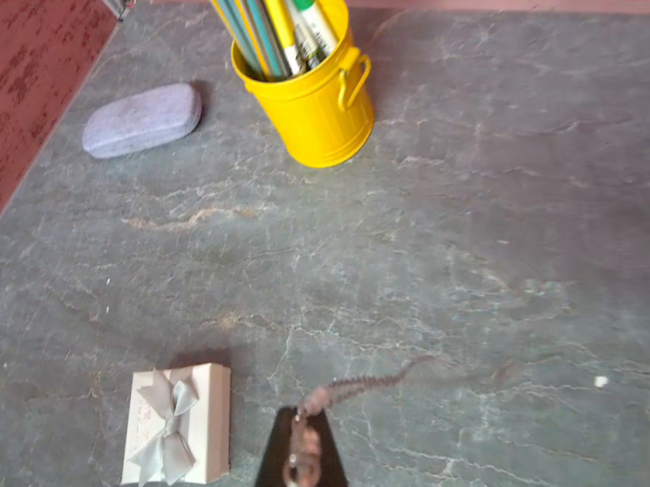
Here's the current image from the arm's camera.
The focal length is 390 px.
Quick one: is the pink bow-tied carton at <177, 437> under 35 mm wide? no
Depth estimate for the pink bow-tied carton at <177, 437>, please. around 285 mm
